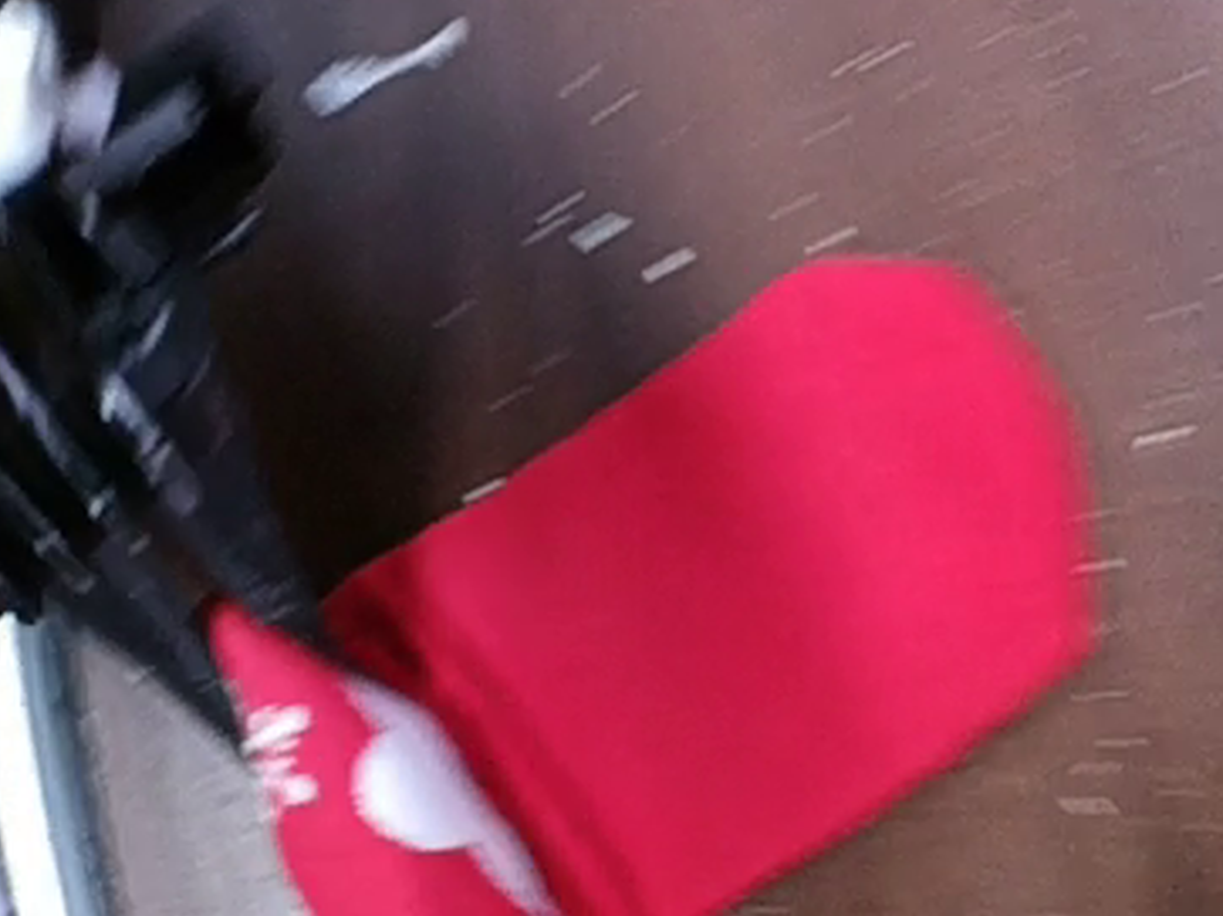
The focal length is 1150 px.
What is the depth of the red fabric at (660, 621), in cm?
21.1
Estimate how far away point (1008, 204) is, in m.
0.21
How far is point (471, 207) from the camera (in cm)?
23.5
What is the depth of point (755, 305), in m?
0.22
